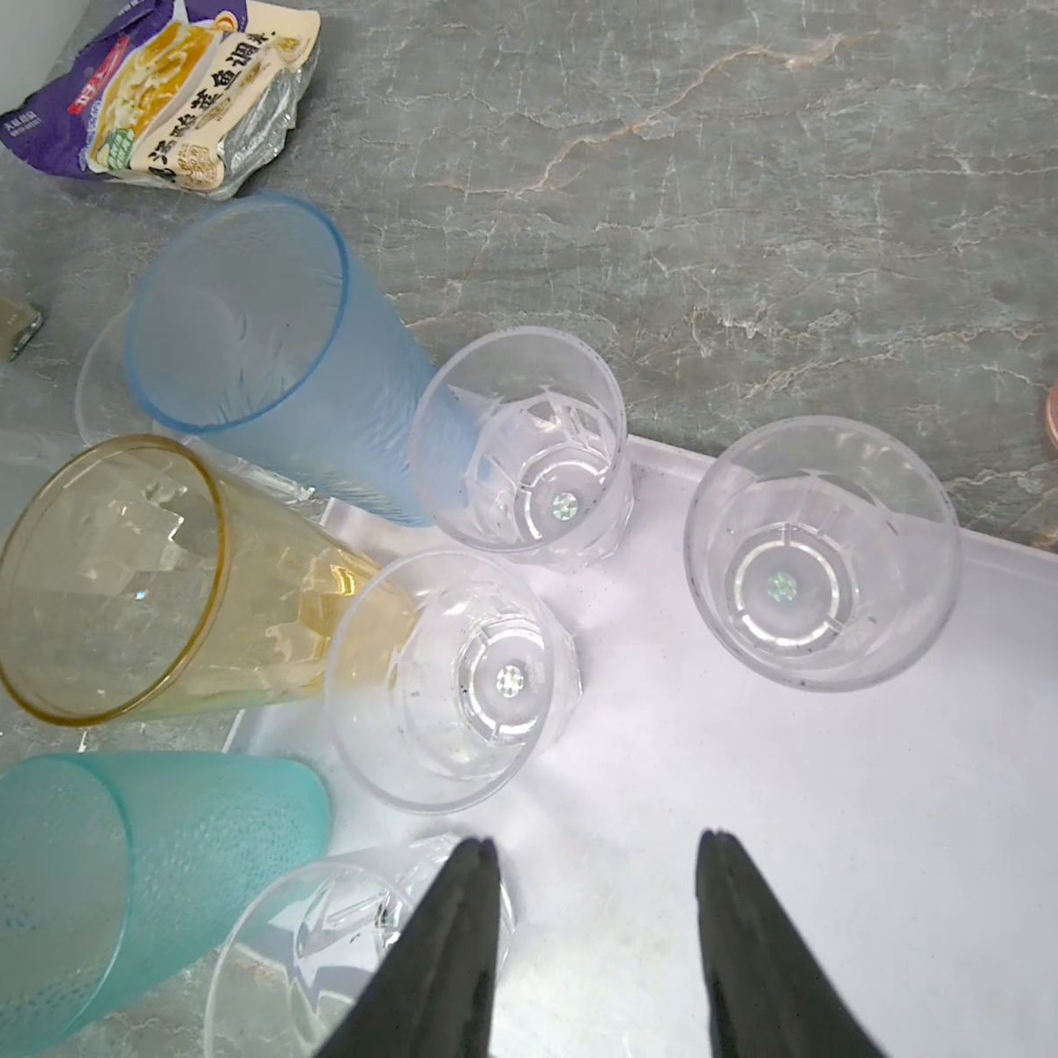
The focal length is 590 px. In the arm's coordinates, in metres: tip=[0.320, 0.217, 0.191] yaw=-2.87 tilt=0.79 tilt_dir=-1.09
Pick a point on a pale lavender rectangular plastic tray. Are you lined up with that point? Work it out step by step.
Pale lavender rectangular plastic tray: pixel (938, 806)
Where the gripper would land, going straight down: (680, 777)
Error right in the picture ≈ 0.105 m
Error up in the picture ≈ -0.008 m
Picture right, in the arm's axes = (cos(yaw), sin(yaw)) = (cos(-2.87), sin(-2.87)) = (-0.963, -0.268)
Picture up, in the arm's axes = (-sin(yaw), cos(yaw)) = (0.268, -0.963)
Move = error right · picture right + error up · picture up = 0.105 · (-0.963, -0.268) + (-0.008) · (0.268, -0.963) = (-0.103, -0.020) m
Goal = tip + move = (0.320, 0.217) + (-0.103, -0.020) = (0.217, 0.197) m
Length of the move = √((-0.103)² + (-0.020)²) = 0.105 m
Lined up (within 0.02 m)? 0.105 ≥ 0.02, so no
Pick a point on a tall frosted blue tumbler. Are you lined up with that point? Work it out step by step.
Tall frosted blue tumbler: pixel (332, 372)
Where the gripper would land, going straight down: (680, 777)
Error right in the picture ≈ -0.094 m
Error up in the picture ≈ 0.118 m
Picture right, in the arm's axes = (cos(yaw), sin(yaw)) = (cos(-2.87), sin(-2.87)) = (-0.963, -0.268)
Picture up, in the arm's axes = (-sin(yaw), cos(yaw)) = (0.268, -0.963)
Move = error right · picture right + error up · picture up = -0.094 · (-0.963, -0.268) + 0.118 · (0.268, -0.963) = (0.122, -0.088) m
Goal = tip + move = (0.320, 0.217) + (0.122, -0.088) = (0.442, 0.129) m
Length of the move = √(0.122² + (-0.088)²) = 0.150 m
Lined up (within 0.02 m)? 0.150 ≥ 0.02, so no
